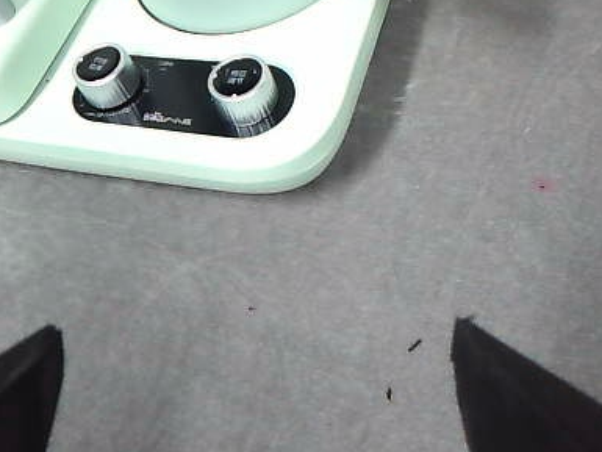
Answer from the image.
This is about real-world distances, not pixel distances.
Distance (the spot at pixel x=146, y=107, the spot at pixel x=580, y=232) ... 23.2 cm
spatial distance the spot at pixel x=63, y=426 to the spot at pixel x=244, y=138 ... 17.1 cm
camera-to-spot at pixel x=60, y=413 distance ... 35.9 cm
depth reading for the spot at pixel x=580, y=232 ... 35.1 cm
